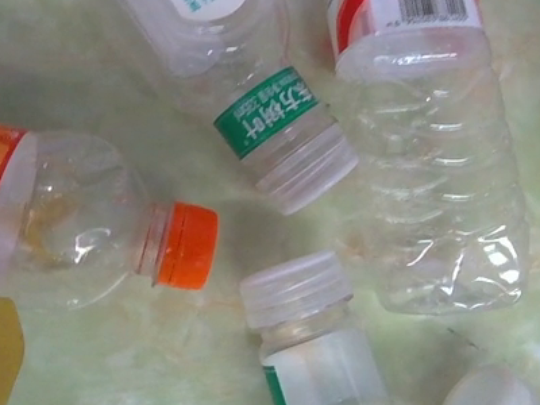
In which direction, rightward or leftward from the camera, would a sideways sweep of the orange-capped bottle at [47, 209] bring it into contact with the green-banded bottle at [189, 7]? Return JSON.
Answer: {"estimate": "rightward"}
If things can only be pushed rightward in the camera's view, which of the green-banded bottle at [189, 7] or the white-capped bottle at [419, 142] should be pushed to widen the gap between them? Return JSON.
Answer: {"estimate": "the white-capped bottle"}
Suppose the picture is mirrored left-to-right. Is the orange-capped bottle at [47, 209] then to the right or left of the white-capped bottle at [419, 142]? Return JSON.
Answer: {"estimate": "right"}
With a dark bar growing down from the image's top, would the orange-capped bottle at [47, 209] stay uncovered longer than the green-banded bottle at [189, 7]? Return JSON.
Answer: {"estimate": "yes"}
